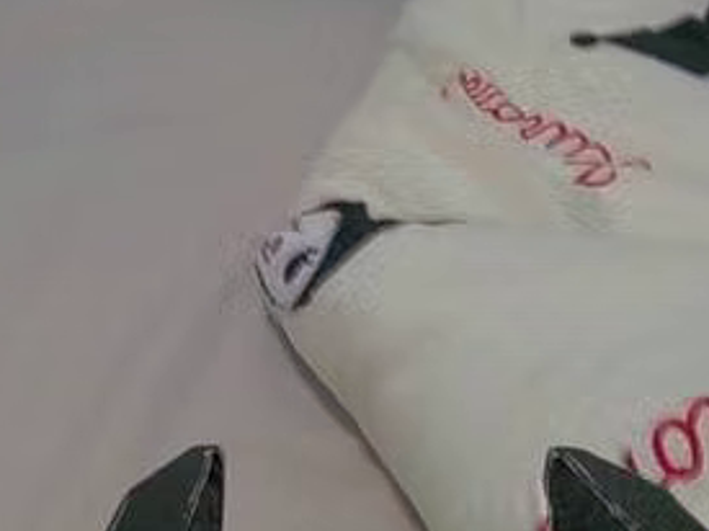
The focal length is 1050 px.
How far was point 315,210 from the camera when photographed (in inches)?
21.77

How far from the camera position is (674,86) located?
2.069ft

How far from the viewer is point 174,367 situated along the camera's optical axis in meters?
0.539

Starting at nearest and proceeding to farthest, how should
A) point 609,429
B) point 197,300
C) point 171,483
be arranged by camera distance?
point 171,483 < point 609,429 < point 197,300

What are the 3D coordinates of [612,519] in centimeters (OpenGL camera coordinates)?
(2.3, -2.3, -9.3)

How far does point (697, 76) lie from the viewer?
25.02 inches

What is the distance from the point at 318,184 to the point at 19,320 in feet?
0.596

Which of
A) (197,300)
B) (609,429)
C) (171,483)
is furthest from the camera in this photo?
(197,300)

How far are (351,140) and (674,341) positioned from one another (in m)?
0.279

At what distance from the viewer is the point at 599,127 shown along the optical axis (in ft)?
1.986

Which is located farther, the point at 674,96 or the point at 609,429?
the point at 674,96

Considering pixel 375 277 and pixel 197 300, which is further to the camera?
pixel 197 300

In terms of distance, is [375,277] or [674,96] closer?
[375,277]

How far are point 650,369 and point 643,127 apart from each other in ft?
0.826

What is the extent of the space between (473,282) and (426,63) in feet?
0.932

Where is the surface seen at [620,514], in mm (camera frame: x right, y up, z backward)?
(23, -22, -92)

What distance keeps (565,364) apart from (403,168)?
21.6 cm

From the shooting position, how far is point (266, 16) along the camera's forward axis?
2.805ft

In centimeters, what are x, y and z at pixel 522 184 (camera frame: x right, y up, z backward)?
(8.8, 4.2, -56.9)

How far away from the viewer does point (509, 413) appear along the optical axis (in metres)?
0.394

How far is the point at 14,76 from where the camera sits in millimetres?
807

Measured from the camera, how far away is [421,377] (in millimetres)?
421

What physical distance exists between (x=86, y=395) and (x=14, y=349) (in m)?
0.057
